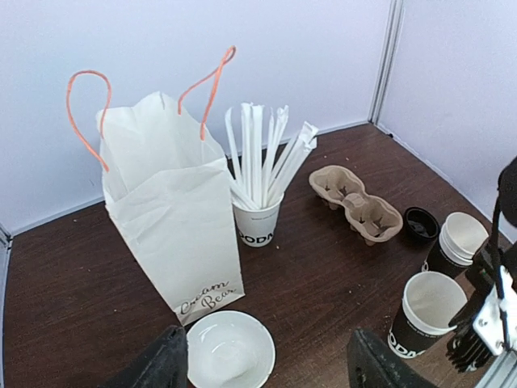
Q: Forward distance along the gripper's axis, fingertips to the paper bag located at [174, 234]?
A: That'd be 15.8 cm.
Q: side-to-side offset of the paper bag located at [174, 234] from fingertips
A: About 9.4 cm to the left, I think.
